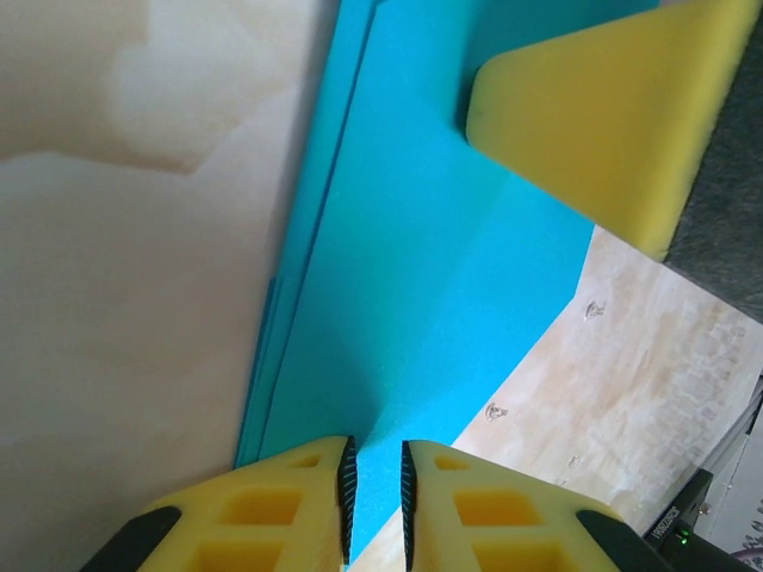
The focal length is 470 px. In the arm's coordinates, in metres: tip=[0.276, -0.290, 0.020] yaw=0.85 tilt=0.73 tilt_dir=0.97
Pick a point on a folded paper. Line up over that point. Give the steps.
Folded paper: at (441, 286)
Where the gripper would land: (360, 447)
Gap right in the picture ≈ 0.022 m
Gap up in the picture ≈ 0.031 m
Picture right, in the arm's axes = (cos(yaw), sin(yaw)) = (cos(0.85), sin(0.85)) = (0.660, 0.751)
Picture up, in the arm's axes = (-sin(yaw), cos(yaw)) = (-0.751, 0.660)
Move = gap right × picture right + gap up × picture up = 0.022 × (0.660, 0.751) + 0.031 × (-0.751, 0.660) = (-0.009, 0.037) m
Target = tip + move = (0.276, -0.290) + (-0.009, 0.037) = (0.267, -0.253) m
Distance to move = √((-0.009)² + 0.037²) = 0.038 m
Lined up before the move (within 0.02 m)? 0.038 ≥ 0.02, so no
